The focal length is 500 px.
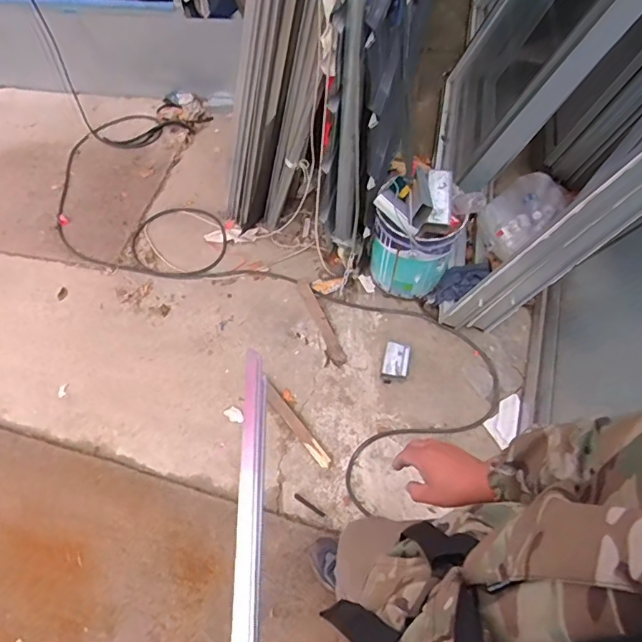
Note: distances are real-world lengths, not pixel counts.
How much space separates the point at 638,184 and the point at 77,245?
6.354 feet

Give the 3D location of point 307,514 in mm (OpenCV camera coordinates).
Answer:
(-38, 558, 1444)

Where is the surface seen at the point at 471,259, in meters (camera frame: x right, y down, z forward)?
(0.603, -0.245, 2.000)

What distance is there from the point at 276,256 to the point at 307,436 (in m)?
0.774

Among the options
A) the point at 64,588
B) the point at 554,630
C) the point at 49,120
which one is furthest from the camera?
the point at 49,120

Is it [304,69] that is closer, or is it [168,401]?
[304,69]

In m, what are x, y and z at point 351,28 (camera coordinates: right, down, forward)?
(0.075, -0.718, 1.226)

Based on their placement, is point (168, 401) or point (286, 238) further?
point (286, 238)

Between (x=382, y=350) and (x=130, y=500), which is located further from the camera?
(x=382, y=350)

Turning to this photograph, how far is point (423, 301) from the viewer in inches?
73.02

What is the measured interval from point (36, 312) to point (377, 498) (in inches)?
55.89

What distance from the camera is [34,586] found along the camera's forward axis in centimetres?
137.8

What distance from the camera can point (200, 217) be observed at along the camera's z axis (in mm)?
2134

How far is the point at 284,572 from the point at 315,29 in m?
1.479

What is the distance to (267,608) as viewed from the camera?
4.260 feet

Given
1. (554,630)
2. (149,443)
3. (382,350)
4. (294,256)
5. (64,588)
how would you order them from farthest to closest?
(294,256) → (382,350) → (149,443) → (64,588) → (554,630)

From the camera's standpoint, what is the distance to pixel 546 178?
2056mm

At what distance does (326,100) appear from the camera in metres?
1.453

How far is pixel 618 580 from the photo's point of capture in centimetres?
22.6

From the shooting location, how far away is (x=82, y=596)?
134.9 cm

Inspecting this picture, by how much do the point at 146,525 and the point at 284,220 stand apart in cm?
125.1

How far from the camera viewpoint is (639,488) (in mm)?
274

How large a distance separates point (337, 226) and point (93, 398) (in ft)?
3.402
